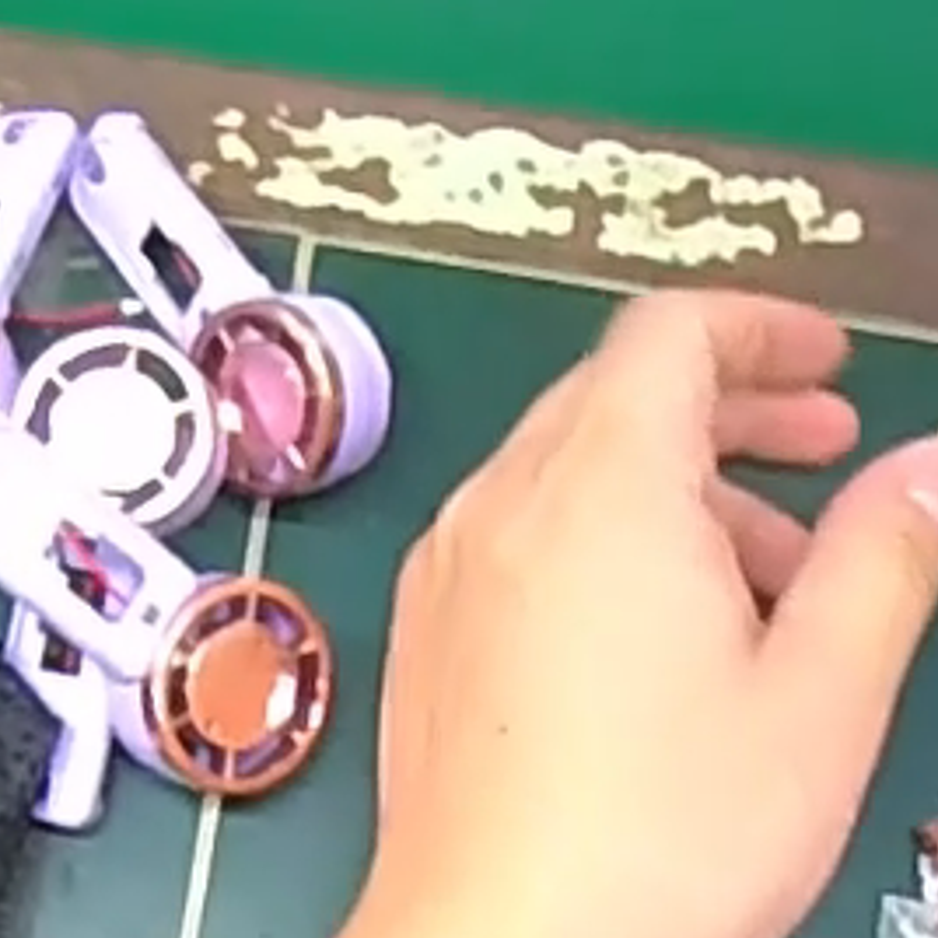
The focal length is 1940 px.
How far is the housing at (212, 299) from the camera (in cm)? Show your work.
Endpoints: (117, 111), (334, 487)
Actual span ≈ 9.1 cm
Apparent span = √((334 − 117)² + (487 − 111)²) = 434 px
Depth = focal length × actual span ÷ apparent span = 1940 × 9.1 ÷ 434 = 40.7 cm
